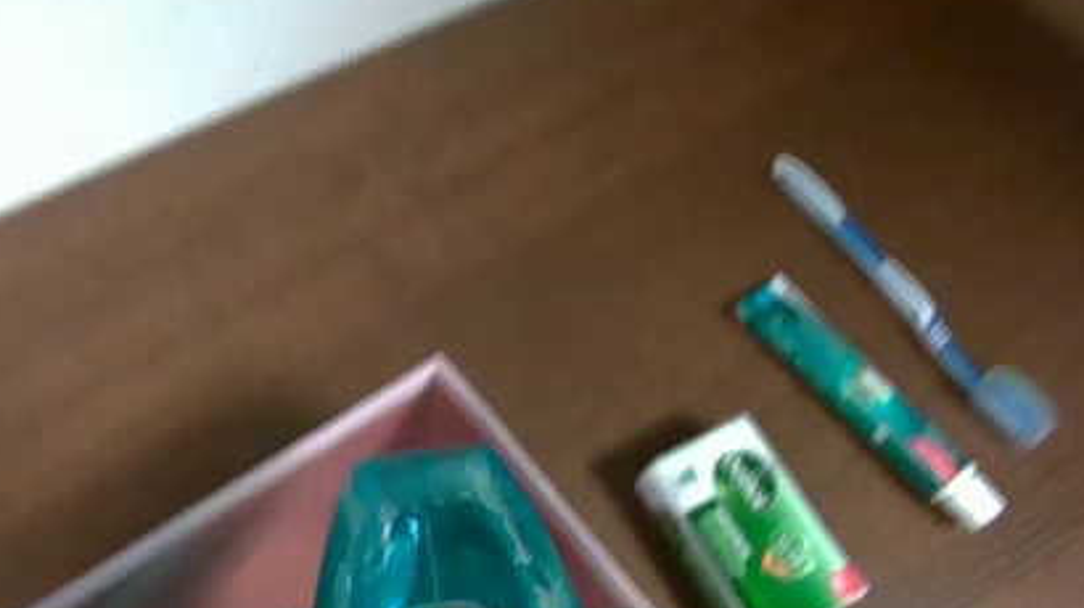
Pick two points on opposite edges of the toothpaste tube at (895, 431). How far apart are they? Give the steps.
True span ~ 14.7 cm
Opposite edges: (753, 291), (987, 521)
Span in pixels = sqrt((987 - 753)**2 + (521 - 291)**2) = 328 px
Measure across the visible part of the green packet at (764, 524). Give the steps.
True span ~ 5.7 cm
Opposite edges: (692, 569), (804, 500)
Span in pixels = sqrt((804 - 692)**2 + (569 - 500)**2) = 132 px
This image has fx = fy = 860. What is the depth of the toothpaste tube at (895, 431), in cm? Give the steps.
Depth = focal length * true span / span in pixels = 860 * 14.7 / 328 = 38.5 cm
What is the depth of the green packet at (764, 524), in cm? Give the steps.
Depth = focal length * true span / span in pixels = 860 * 5.7 / 132 = 37.1 cm
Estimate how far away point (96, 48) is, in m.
0.380
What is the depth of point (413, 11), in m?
0.492
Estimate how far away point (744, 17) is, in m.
0.539
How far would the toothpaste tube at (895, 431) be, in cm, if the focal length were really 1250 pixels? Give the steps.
Depth = focal length * true span / span in pixels = 1250 * 14.7 / 328 = 56.0 cm
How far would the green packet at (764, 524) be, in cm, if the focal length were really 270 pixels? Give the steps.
Depth = focal length * true span / span in pixels = 270 * 5.7 / 132 = 11.7 cm
